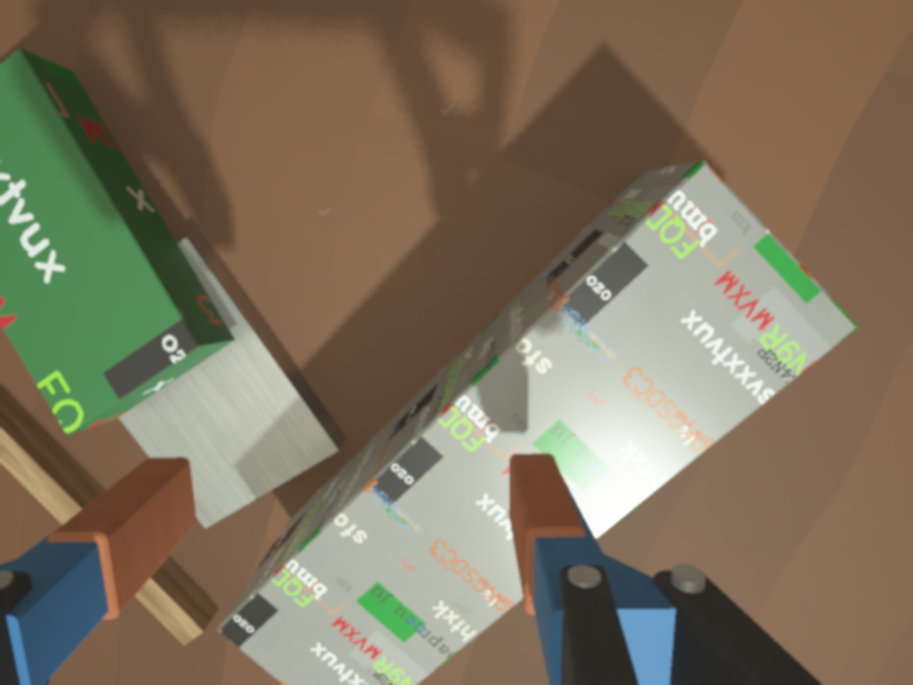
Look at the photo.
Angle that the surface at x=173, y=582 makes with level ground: 90 deg
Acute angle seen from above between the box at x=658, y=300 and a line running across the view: 46 deg
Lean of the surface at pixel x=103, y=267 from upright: 81 deg
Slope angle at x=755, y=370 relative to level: 0 deg
